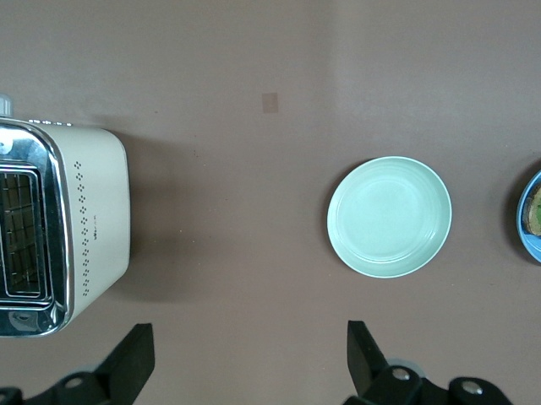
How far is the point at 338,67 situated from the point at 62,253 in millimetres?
445

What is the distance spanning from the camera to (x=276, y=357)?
588 mm

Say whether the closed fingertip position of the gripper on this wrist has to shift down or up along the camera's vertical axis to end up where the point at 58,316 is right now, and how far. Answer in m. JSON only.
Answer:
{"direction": "down", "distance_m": 0.066}

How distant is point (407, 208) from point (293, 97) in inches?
10.04

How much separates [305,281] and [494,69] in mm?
448

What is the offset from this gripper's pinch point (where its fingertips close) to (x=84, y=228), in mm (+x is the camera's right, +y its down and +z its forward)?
(-214, -36, 223)

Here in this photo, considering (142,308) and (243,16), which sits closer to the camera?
(243,16)

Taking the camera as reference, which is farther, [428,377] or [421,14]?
[428,377]

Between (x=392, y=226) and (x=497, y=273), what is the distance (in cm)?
21.2

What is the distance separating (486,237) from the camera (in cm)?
55.1

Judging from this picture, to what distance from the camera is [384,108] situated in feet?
1.668

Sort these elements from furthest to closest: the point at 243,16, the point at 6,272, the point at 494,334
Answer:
the point at 494,334
the point at 243,16
the point at 6,272

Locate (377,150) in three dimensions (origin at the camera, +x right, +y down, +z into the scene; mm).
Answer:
(166, -89, 521)

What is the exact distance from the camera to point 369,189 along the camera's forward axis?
523mm

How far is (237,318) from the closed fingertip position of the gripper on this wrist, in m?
0.433

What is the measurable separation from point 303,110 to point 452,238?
13.00 inches

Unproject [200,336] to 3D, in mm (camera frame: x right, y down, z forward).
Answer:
(-128, 231, 578)

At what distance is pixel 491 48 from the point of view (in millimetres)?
494

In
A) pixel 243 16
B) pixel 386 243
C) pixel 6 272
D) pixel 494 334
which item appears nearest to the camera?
pixel 6 272

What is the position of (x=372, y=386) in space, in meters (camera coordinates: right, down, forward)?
(0.031, 0.056, 0.101)

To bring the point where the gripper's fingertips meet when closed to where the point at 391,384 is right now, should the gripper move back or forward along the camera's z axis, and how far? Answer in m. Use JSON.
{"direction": "back", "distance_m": 0.065}

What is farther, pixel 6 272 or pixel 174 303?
pixel 174 303

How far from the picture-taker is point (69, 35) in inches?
18.97

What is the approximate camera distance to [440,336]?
585 mm

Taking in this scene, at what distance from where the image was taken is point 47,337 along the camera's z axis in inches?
22.64

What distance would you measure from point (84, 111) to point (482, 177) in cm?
64.1

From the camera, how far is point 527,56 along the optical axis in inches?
19.56
